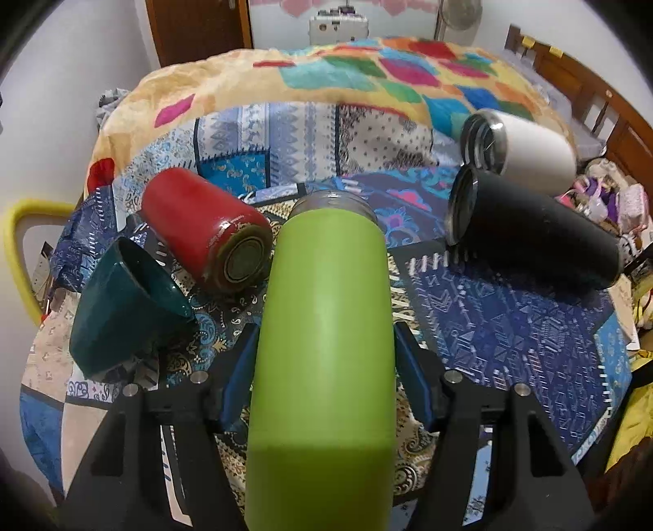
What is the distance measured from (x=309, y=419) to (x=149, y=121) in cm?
56.3

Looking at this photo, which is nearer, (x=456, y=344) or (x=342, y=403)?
(x=342, y=403)

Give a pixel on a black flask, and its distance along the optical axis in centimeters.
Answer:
(530, 233), 12.7 centimeters

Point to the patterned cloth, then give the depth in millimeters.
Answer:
(510,327), 142 millimeters

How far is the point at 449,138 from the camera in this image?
1.423 feet

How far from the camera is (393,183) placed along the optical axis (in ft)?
0.730

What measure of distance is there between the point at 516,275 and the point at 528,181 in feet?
0.312

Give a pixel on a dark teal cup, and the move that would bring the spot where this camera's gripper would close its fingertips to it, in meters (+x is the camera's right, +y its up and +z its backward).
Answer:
(118,311), offset (-0.109, 0.010, 0.035)

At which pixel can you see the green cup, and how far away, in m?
[324, 327], 0.089 m

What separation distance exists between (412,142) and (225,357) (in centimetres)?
44.9

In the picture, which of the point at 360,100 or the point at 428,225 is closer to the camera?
the point at 428,225

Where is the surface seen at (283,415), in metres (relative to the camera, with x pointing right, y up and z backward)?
(-0.015, -0.052, -0.074)

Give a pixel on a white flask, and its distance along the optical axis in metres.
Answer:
[526,149], 0.155 metres

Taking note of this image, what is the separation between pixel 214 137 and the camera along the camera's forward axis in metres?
0.315

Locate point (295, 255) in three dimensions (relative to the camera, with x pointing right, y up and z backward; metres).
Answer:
(-0.014, 0.003, -0.108)

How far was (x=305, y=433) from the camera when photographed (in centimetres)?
6.9

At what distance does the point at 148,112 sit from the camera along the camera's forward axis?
0.366m

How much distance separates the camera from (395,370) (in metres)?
0.096

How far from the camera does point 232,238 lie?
5.02 inches

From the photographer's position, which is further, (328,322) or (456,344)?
(456,344)

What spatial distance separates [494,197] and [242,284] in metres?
0.170

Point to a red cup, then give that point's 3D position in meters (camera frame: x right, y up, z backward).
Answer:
(199,223), at (-0.073, 0.023, -0.129)

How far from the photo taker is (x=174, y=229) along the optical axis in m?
0.135
